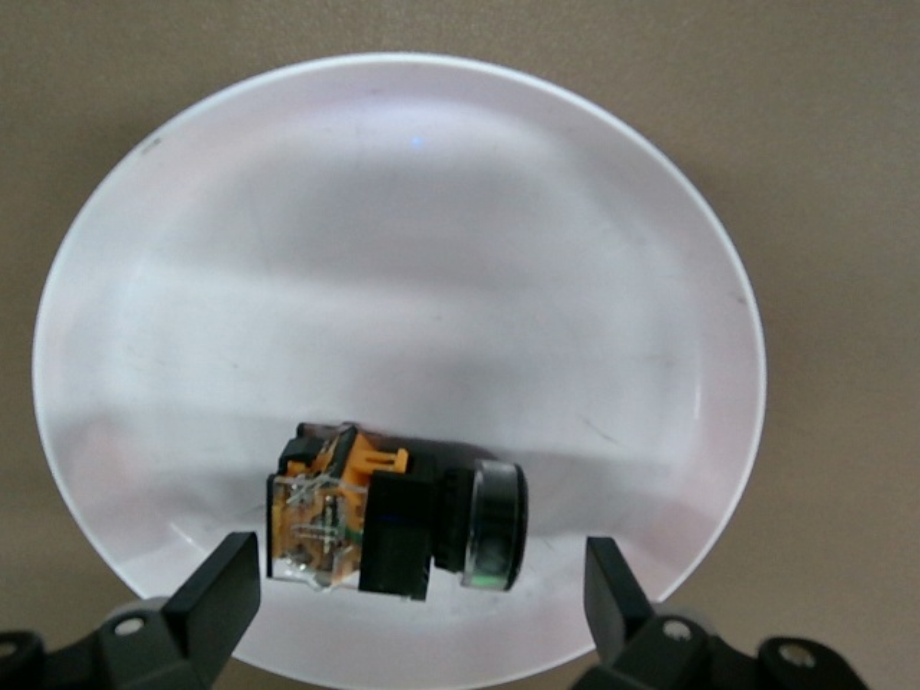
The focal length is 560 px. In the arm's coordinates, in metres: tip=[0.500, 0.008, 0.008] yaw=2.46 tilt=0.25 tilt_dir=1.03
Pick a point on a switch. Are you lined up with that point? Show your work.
Switch: at (388, 518)
Where the gripper would land: (426, 549)
Gap right in the image ≈ -0.009 m
Gap up in the image ≈ 0.024 m
Image right, in the arm's axes = (cos(yaw), sin(yaw)) = (cos(2.46), sin(2.46)) = (-0.777, 0.630)
Image up, in the arm's axes = (-sin(yaw), cos(yaw)) = (-0.630, -0.777)
Move = gap right · image right + gap up · image up = -0.009 · (-0.777, 0.630) + 0.024 · (-0.630, -0.777) = (-0.008, -0.024) m
New position = tip + move = (0.500, 0.008) + (-0.008, -0.024) = (0.492, -0.016) m
Length of the move = √((-0.008)² + (-0.024)²) = 0.025 m
Lined up (within 0.02 m)? 0.025 ≥ 0.02, so no
